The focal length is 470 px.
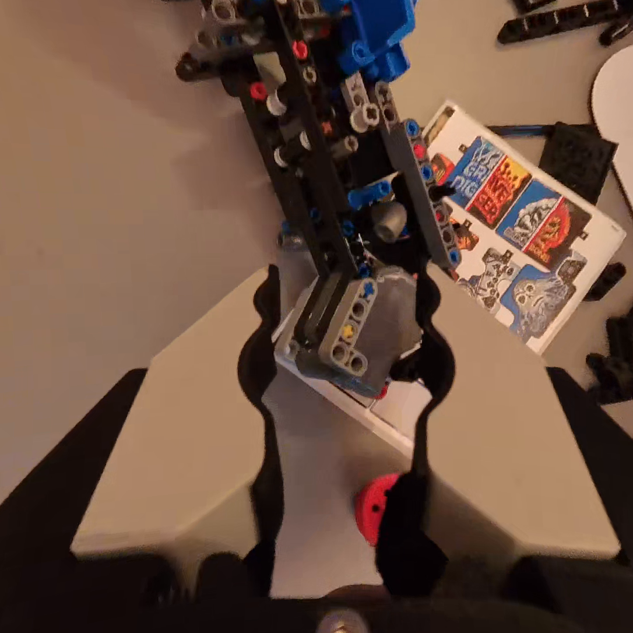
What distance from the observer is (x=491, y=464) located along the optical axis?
2.82 inches

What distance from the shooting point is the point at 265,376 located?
108mm

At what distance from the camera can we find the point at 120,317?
211 millimetres

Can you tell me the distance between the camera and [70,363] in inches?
8.26

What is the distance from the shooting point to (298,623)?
51 mm

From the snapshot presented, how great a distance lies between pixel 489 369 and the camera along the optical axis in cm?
9.0

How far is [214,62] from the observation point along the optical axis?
0.520ft

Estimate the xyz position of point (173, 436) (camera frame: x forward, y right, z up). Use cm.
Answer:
(7.9, -2.3, -2.0)

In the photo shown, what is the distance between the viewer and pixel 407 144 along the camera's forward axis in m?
0.149

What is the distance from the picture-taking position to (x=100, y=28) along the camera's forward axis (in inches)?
8.46

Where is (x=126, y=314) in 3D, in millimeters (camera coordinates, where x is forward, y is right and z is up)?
(211, -81, 1)
